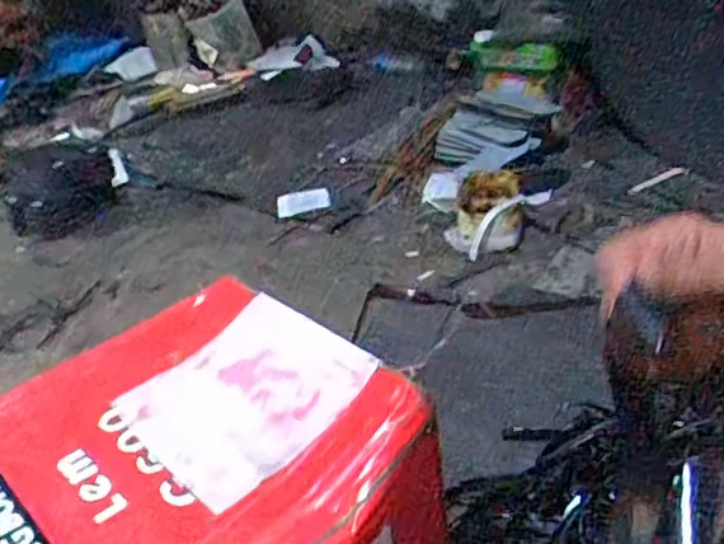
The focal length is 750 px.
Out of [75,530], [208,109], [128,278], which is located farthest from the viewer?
[208,109]

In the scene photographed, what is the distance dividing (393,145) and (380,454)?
143.9 cm

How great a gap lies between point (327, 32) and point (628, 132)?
4.600ft

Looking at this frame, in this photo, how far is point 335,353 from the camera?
19.40 inches

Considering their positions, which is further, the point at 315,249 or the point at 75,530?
the point at 315,249

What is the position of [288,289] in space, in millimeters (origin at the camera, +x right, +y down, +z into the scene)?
(-150, 35, 1542)

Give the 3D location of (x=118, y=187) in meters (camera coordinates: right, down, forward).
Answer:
(-0.638, -0.222, 1.969)

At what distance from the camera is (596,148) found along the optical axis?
1.66 m

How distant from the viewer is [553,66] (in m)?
1.65

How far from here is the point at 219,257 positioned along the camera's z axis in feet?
5.36

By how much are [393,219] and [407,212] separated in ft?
0.12

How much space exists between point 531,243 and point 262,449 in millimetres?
1035

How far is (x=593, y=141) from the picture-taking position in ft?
5.40

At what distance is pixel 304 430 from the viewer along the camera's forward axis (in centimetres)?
46.5

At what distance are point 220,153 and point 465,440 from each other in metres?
1.31

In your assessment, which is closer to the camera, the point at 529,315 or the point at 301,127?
the point at 529,315

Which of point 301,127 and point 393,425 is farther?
point 301,127

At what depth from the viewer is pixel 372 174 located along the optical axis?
1730 mm

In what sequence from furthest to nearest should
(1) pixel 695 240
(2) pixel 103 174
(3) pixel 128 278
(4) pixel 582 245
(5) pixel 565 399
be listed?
(2) pixel 103 174 → (3) pixel 128 278 → (4) pixel 582 245 → (5) pixel 565 399 → (1) pixel 695 240

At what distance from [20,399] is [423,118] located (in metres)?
1.42

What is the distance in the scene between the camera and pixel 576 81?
164.0cm

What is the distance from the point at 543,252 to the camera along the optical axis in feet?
4.54

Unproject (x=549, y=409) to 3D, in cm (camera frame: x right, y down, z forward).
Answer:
(26.0, 19.1, 104.1)
